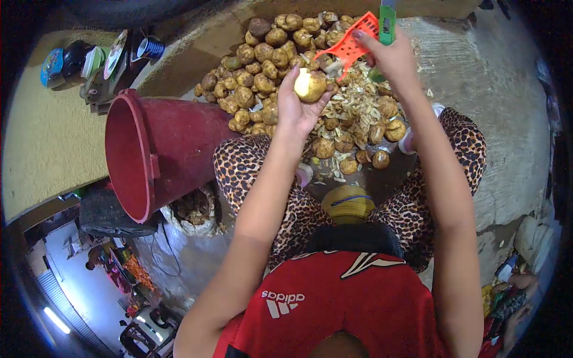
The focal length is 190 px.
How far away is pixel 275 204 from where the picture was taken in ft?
1.020

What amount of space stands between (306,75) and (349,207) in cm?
36.9

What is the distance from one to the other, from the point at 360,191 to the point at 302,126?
1.675 ft

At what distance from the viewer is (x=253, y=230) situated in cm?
30.1

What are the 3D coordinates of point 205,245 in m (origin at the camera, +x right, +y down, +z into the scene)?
(-0.560, 0.476, 1.140)

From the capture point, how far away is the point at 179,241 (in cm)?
124.9

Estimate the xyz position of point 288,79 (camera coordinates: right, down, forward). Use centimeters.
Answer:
(0.5, -15.9, 27.0)

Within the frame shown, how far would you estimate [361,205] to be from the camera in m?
0.497

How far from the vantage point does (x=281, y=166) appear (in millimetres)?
298

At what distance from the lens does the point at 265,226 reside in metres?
0.307

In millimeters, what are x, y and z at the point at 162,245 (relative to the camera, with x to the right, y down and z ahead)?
(-1164, 638, 1374)

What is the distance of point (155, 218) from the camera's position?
1.098 m

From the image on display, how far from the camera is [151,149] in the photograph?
37.4cm

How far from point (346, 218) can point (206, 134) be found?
0.519 meters

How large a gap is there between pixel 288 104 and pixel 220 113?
547 mm

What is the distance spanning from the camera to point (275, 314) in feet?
0.552
